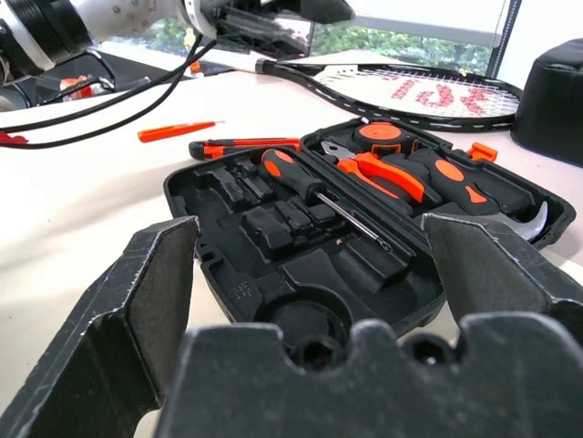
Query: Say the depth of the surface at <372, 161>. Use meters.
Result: About 0.34 m from the camera.
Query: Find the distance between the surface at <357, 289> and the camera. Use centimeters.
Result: It's roughly 24 cm from the lens.
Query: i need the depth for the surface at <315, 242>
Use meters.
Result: It's roughly 0.28 m from the lens.
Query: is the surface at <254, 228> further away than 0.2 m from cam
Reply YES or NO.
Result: YES.
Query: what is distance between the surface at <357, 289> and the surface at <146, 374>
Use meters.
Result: About 0.19 m apart.
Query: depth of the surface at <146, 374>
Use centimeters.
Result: The depth is 6 cm.
